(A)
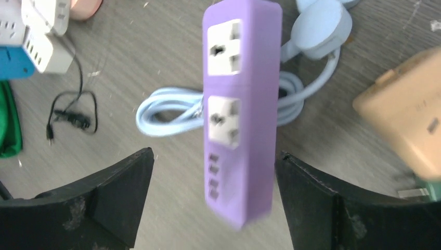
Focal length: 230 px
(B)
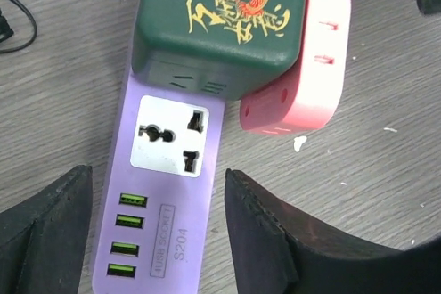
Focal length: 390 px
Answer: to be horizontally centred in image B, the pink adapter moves left.
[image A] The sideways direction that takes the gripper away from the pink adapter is right.
